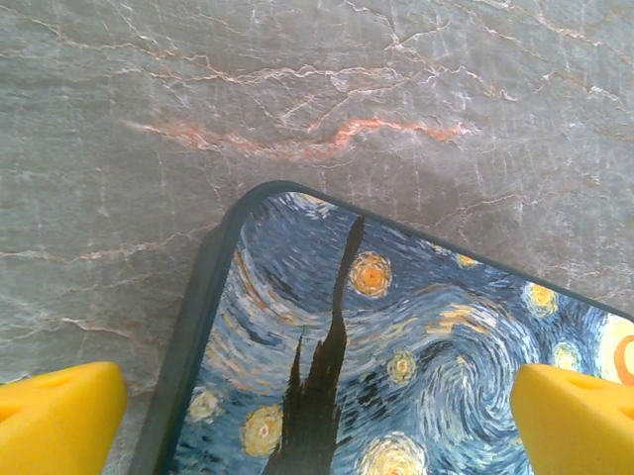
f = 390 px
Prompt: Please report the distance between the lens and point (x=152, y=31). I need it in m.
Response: 0.162 m

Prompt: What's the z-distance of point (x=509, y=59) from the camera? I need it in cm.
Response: 25.0 cm

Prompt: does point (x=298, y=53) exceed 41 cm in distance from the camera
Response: no

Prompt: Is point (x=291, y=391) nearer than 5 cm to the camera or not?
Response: no

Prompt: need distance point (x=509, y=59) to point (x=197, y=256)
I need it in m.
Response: 0.232 m

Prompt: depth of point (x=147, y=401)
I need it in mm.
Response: 149 mm

